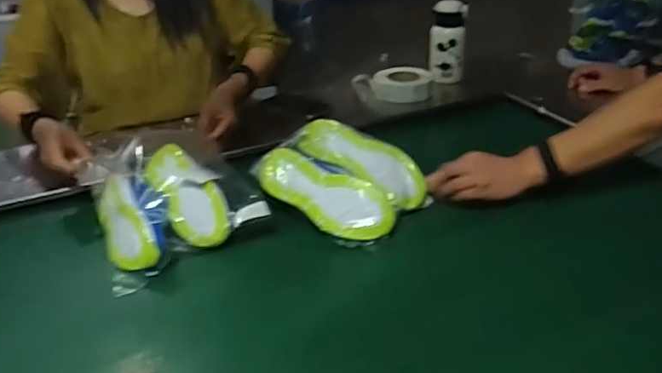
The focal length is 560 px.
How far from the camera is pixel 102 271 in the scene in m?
0.851

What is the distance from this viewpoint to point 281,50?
127.2 cm

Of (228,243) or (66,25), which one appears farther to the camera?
(66,25)

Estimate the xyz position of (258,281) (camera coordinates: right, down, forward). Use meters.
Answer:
(-0.109, 0.144, 0.857)

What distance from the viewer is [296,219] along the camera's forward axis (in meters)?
0.869

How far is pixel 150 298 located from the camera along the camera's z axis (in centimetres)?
82.1

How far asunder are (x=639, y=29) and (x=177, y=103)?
4.440 feet

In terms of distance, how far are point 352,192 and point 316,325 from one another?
0.213 m

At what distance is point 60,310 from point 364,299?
0.426 meters

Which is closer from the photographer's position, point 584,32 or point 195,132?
point 195,132

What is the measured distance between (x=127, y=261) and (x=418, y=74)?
0.800 m

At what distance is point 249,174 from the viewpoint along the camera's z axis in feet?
3.011

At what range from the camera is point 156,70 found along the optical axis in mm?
1180

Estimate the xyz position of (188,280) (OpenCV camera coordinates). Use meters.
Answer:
(-0.208, 0.138, 0.836)

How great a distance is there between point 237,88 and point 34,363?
60.3 cm

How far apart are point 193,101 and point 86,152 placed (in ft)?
1.003

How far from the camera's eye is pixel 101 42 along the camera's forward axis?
1.154 metres

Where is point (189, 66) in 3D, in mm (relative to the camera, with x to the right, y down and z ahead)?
(-298, -253, 1196)

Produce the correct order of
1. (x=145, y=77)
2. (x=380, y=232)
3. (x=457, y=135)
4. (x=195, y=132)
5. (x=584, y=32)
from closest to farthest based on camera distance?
(x=380, y=232) → (x=195, y=132) → (x=145, y=77) → (x=457, y=135) → (x=584, y=32)

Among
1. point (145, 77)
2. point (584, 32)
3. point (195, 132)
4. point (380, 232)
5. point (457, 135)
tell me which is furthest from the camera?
point (584, 32)

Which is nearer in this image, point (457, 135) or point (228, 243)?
point (228, 243)

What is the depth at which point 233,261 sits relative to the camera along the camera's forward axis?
85.2 centimetres

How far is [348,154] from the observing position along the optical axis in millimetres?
923
